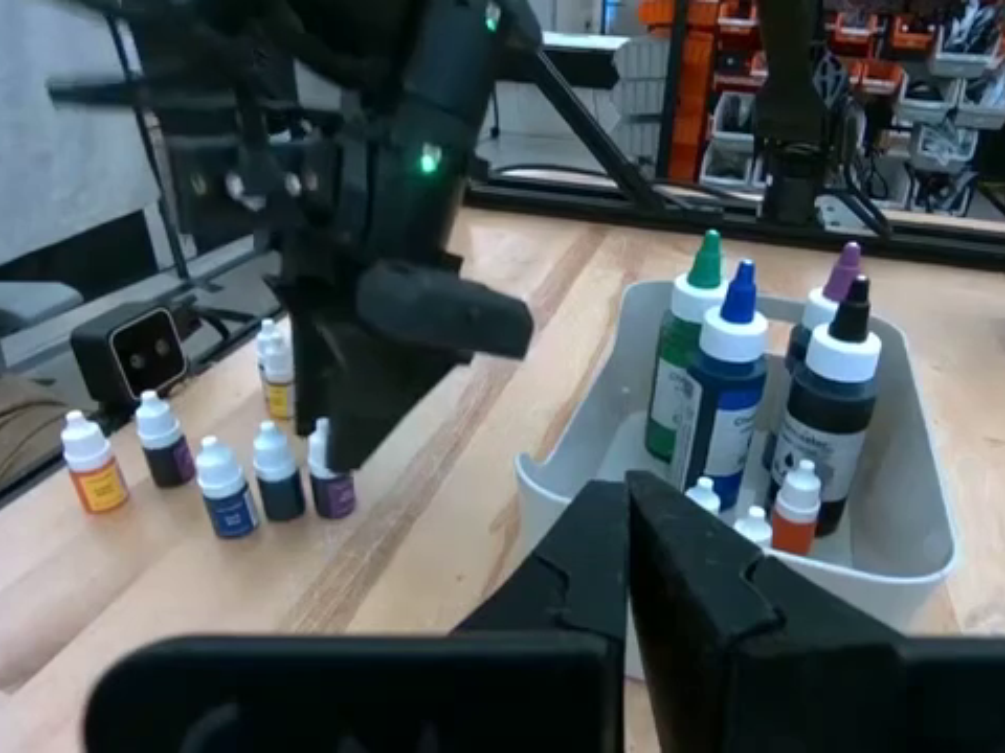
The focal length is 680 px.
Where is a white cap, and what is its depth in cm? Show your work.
Location: (273, 459)
Opposite edges: (275, 425), (275, 480)
Size in pixels = 480 - 425 = 55 px
Real size ≈ 2.4 cm
Depth = focal length × real size / size in pixels = 680 × 2.4 / 55 = 29.7 cm
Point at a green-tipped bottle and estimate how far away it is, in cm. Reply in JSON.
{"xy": [696, 291], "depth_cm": 30.7}
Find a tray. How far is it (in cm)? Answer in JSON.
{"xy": [905, 519], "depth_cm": 25.9}
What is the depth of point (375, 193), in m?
0.249
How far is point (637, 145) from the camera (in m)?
2.638
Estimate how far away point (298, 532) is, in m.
0.306
